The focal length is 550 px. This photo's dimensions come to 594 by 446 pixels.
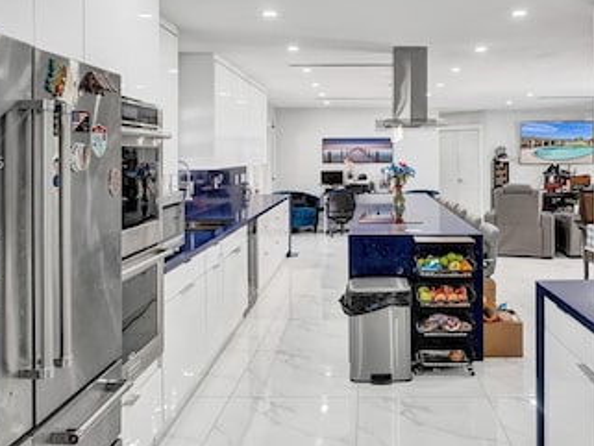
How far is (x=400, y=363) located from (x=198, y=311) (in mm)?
1389

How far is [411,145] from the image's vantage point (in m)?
11.4

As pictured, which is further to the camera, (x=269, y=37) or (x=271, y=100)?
(x=271, y=100)

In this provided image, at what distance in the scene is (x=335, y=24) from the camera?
438 cm

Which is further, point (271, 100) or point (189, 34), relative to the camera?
point (271, 100)

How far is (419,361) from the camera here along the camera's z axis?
12.8 ft

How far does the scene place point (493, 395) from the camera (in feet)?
11.5

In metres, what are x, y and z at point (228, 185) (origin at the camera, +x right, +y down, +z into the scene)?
(-0.74, -0.44, 6.28)

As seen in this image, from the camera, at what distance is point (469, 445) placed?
9.54 feet

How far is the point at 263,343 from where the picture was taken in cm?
467

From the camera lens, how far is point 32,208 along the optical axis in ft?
4.43

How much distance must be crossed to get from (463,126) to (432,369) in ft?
29.4

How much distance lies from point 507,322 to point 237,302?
2224 mm

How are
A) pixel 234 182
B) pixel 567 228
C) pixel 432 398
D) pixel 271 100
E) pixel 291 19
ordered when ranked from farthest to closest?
pixel 271 100, pixel 567 228, pixel 234 182, pixel 291 19, pixel 432 398

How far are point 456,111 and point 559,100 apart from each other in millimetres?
2744

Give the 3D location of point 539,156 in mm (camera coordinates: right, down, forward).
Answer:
(5368, -1468, 11432)

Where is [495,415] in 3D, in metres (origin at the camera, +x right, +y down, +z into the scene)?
(1.17, 1.12, 3.23)

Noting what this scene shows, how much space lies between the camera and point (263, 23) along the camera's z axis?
4316 millimetres

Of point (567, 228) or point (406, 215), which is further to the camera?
point (567, 228)

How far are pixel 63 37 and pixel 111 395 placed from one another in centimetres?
137

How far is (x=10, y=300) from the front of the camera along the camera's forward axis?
4.36 ft

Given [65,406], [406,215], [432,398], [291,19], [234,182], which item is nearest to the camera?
[65,406]

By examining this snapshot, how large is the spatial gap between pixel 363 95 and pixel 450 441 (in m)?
7.00
